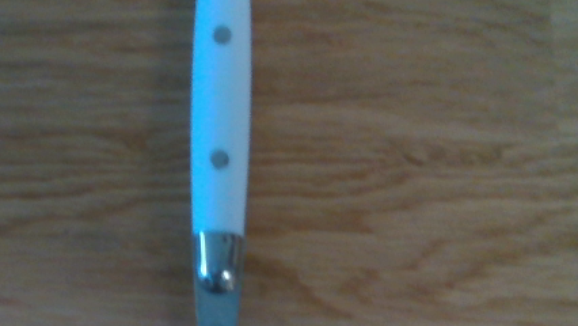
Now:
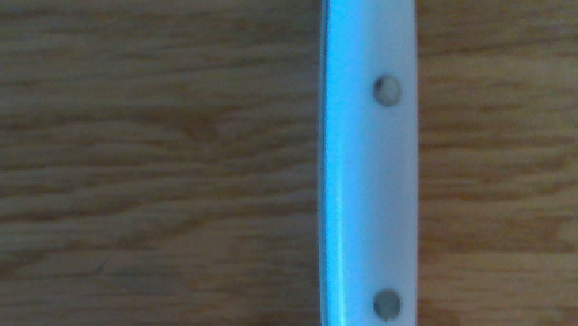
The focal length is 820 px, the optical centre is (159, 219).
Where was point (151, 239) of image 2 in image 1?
[100, 215]
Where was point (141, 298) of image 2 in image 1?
[91, 253]
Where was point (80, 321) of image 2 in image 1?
[50, 266]
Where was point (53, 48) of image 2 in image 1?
[43, 89]
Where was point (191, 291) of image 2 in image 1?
[125, 250]
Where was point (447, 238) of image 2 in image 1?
[293, 221]
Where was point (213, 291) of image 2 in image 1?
[139, 250]
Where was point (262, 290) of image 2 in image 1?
[171, 251]
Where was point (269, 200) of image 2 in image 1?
[179, 192]
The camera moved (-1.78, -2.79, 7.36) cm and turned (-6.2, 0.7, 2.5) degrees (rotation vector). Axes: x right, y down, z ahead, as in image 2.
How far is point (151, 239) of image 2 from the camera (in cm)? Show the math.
Match in image 1: (100, 215)
Lens distortion: small
Without the rotation = (100, 215) rotated by (6.2, -0.7, -2.5) degrees = (87, 129)
Shift in y = 129 − 239 = -110 px
Pixels from centre = 129 − 219 = -90 px
Depth = (focal length × move down − pixels from centre × move ahead) / shift = (820 × (-2.79) − (-90) × 7.36) / (-110) = (-2287.8 − (-662.4)) / (-110) = -1625.4 / (-110) = 14.8 cm
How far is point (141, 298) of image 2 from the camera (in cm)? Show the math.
Match in image 1: (91, 253)
Lens distortion: small
Without the rotation = (91, 253) rotated by (6.2, -0.7, -2.5) degrees = (80, 167)
Shift in y = 167 − 298 = -131 px
Pixels from centre = 167 − 219 = -52 px
Depth = (focal length × move down − pixels from centre × move ahead) / shift = (820 × (-2.79) − (-52) × 7.36) / (-131) = (-2287.8 − (-382.72)) / (-131) = -1905.08 / (-131) = 14.5 cm
